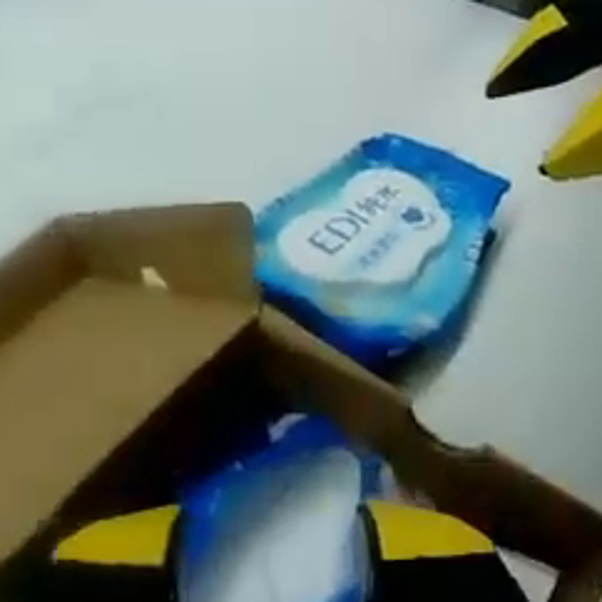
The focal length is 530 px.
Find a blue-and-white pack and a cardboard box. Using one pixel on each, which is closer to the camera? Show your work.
Blue-and-white pack: at (369, 254), depth ~ 27.3 cm
Cardboard box: at (88, 379), depth ~ 19.6 cm
Depths: 19.6 < 27.3
Closer to the camera: cardboard box
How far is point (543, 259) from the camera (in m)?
0.318
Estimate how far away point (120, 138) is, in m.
0.407
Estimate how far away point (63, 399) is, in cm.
19.0
